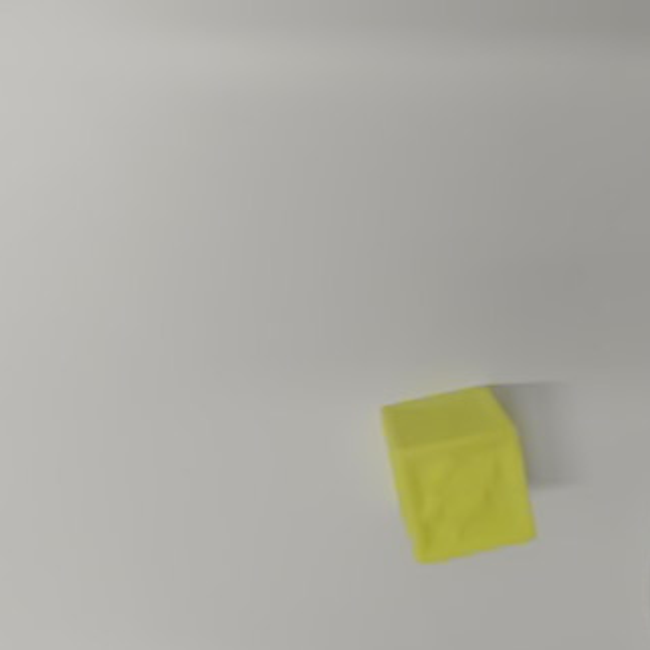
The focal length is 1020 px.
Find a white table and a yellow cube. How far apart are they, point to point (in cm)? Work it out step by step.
White table: at (114, 146), depth ~ 46.8 cm
Yellow cube: at (459, 473), depth ~ 45.0 cm
Difference across the image ~ 21.2 cm
Depth difference = 46.8 - 45.0 = 1.8 cm
Distance = sqrt(difference across the image**2 + depth difference**2) = sqrt(21.2**2 + 1.8**2) = 21.3 cm
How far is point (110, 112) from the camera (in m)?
0.46
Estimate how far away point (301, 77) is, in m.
0.46
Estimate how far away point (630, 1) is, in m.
0.46
